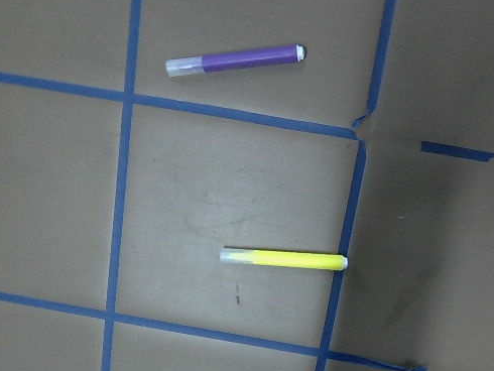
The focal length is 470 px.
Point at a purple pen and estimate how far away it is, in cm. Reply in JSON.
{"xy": [292, 53], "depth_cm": 44.1}
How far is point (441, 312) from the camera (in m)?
0.50
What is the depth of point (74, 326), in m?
0.52
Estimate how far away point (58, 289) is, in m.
0.51
